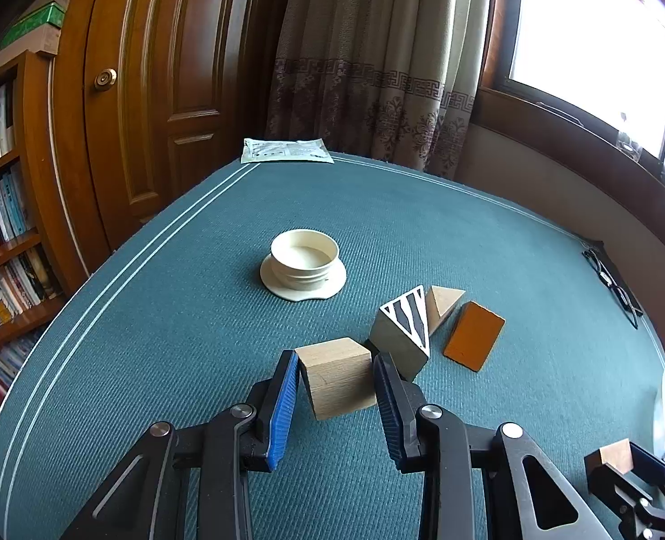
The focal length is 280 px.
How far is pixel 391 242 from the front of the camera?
0.860ft

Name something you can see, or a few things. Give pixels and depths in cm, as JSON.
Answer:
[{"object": "grey zebra-striped wedge", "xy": [404, 330], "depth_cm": 14.1}, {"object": "pale wooden cube", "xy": [339, 378], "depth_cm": 10.7}, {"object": "cream round dish", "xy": [305, 263], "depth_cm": 19.5}, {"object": "small pale wedge", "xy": [442, 303], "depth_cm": 16.2}]

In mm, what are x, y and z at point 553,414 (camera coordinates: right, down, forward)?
(160, 101, 130)

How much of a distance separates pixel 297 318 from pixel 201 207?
0.591ft

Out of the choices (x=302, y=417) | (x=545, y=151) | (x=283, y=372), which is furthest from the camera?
(x=545, y=151)

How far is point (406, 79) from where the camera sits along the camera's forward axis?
1.806ft

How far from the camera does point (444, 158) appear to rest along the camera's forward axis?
2.113 ft

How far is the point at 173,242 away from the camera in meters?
0.220

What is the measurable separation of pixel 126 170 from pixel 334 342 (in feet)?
3.065

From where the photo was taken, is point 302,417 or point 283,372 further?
point 302,417

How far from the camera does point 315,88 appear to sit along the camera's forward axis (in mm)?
669

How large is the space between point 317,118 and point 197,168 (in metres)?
0.448

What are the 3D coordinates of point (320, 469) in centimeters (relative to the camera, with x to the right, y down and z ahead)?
(-0.6, 9.3, 10.5)

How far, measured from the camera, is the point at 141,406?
110mm

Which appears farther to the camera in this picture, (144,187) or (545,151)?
(144,187)

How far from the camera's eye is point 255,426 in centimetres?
7.0

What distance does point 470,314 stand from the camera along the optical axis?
0.542ft

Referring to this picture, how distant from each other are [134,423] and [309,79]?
2.761 feet
